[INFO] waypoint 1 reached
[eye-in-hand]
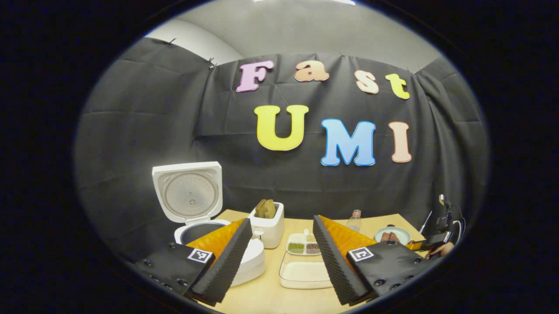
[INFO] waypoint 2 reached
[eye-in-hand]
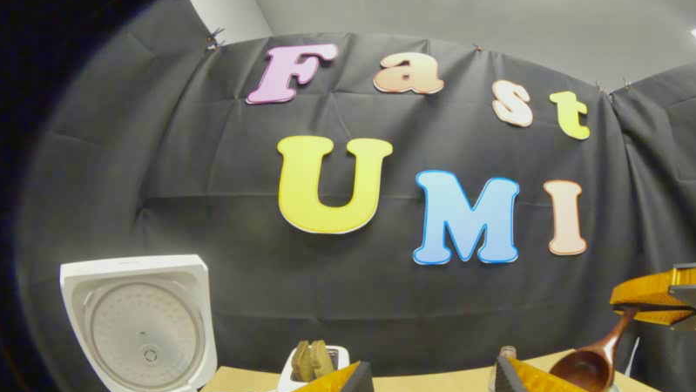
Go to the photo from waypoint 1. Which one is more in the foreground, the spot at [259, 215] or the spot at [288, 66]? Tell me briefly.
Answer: It's the spot at [259, 215].
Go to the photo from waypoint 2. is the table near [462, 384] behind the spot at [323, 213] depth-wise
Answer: No.
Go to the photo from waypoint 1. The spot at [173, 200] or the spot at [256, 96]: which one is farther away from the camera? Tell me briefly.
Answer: The farther one is the spot at [256, 96].
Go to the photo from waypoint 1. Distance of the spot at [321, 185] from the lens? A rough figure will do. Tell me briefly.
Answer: About 89 cm from the camera.
